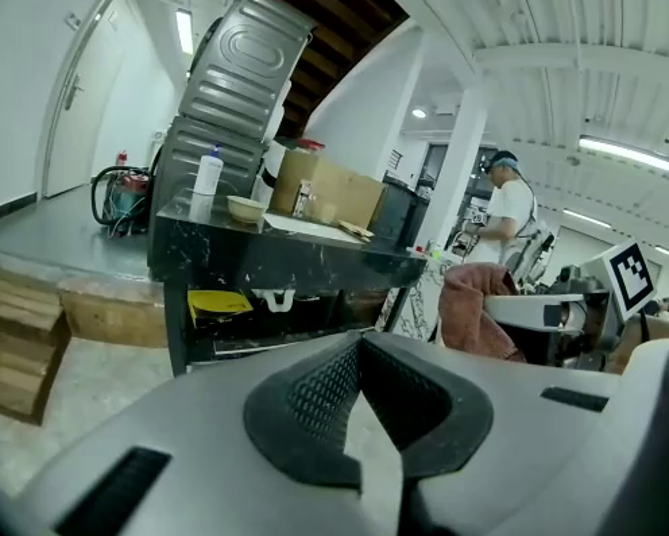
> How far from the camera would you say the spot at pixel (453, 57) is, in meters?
1.08 meters.
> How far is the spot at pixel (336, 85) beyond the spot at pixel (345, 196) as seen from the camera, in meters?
0.62 meters.
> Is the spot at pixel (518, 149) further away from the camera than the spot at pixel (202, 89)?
Yes.
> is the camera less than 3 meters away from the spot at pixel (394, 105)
Yes.
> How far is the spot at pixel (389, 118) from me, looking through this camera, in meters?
1.30 meters.
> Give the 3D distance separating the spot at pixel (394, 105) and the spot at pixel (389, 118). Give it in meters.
0.12 meters.
